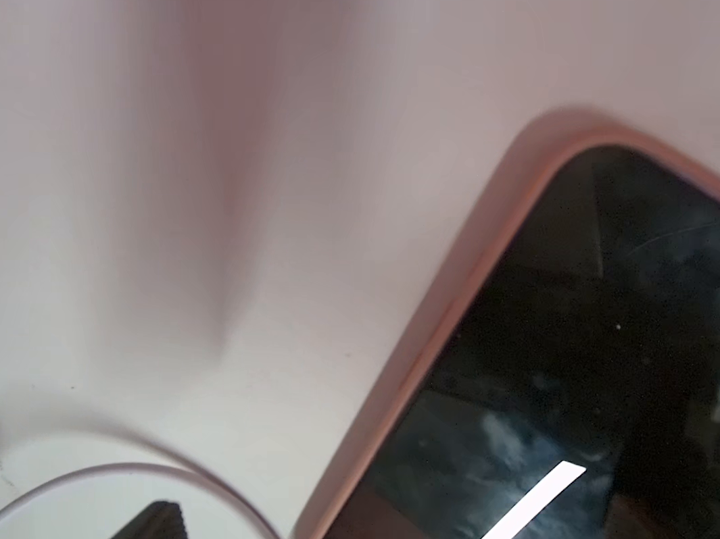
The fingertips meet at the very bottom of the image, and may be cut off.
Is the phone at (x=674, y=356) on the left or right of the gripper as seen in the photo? right
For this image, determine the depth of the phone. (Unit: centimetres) 8.7
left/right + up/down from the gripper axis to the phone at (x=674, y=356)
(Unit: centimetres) 5.4 right, 3.6 up
